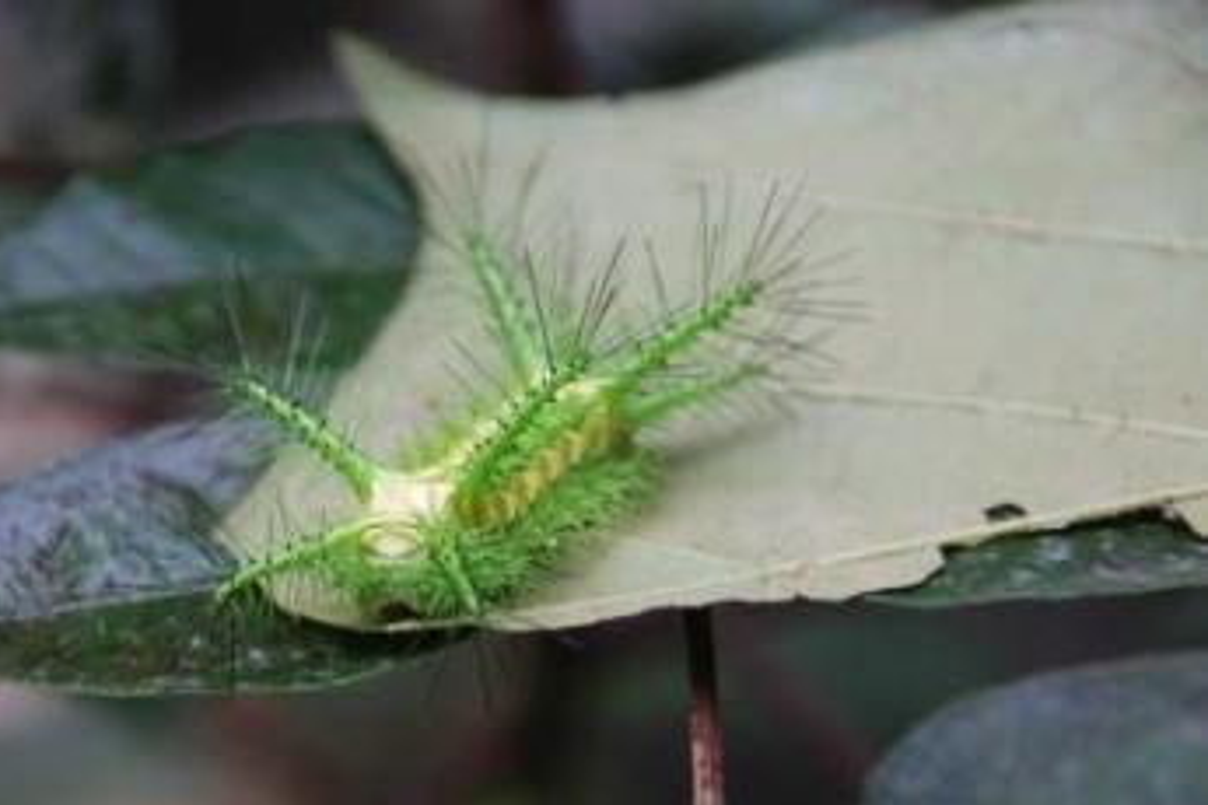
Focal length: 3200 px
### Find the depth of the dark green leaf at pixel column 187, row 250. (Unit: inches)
7.5

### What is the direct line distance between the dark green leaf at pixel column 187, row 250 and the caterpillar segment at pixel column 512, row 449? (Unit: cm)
2.8

